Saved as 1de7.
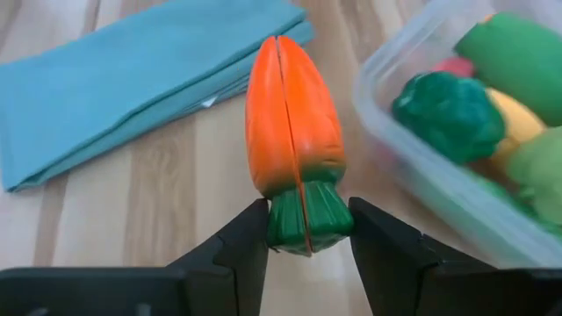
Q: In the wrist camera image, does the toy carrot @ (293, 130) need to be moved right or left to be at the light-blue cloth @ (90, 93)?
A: left
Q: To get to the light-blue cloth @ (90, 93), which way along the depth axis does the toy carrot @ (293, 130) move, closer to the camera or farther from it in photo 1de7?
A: farther
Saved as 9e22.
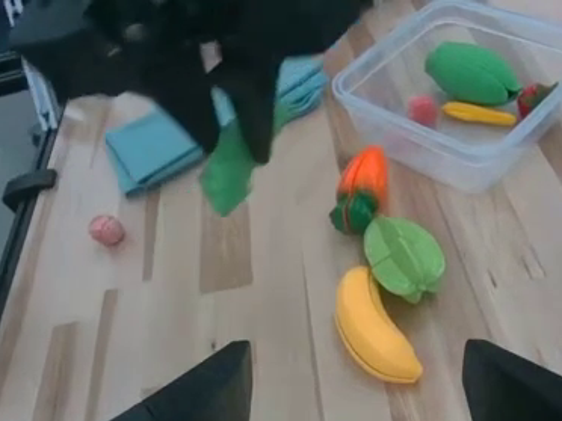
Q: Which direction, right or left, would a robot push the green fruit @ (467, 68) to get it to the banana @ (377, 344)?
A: left
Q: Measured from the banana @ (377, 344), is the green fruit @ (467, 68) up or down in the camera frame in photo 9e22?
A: up
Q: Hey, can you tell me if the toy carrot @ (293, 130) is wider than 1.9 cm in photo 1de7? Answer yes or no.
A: Yes
